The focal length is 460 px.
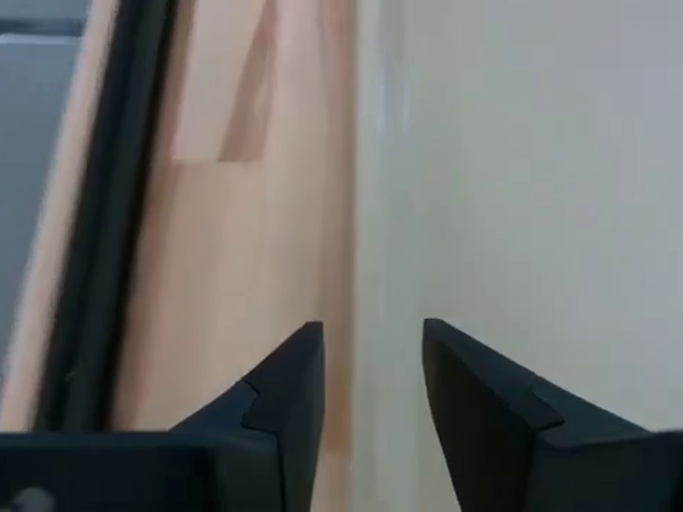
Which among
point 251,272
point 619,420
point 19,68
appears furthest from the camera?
point 19,68

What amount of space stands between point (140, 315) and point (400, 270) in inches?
4.21

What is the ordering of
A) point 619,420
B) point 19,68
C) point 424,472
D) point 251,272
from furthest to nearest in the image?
point 19,68
point 251,272
point 424,472
point 619,420

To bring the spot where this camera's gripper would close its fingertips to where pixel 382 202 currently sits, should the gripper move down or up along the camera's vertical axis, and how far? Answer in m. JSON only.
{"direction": "up", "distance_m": 0.042}

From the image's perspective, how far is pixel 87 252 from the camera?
178 millimetres

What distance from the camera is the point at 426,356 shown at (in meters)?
0.102

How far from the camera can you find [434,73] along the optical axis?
20.8cm

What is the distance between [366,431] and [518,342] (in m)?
0.066

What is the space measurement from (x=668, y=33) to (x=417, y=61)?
111 millimetres

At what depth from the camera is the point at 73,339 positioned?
17.0cm

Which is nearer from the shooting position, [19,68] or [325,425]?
[325,425]

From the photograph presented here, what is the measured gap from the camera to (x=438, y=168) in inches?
7.67

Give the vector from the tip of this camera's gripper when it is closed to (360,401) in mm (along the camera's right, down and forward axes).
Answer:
(0, 33, 60)

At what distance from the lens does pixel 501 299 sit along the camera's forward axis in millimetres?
177

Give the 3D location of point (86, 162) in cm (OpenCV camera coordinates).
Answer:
(-10.5, -3.8, 18.7)

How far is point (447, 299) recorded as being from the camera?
0.179 m

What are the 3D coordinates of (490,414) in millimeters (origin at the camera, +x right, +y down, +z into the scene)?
(23, 24, 71)

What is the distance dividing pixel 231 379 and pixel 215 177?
0.087m

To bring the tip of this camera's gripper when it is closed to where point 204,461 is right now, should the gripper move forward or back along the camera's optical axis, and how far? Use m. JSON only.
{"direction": "back", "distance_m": 0.075}

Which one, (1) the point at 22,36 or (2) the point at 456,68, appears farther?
(1) the point at 22,36

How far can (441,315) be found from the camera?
178 mm

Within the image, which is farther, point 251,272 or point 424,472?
point 251,272

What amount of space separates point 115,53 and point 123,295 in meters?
0.107

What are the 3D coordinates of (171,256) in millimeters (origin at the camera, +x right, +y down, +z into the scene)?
(-71, 0, 191)

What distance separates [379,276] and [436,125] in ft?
0.237

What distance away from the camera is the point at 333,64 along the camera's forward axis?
0.215 meters

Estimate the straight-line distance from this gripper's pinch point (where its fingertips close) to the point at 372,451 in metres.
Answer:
0.074
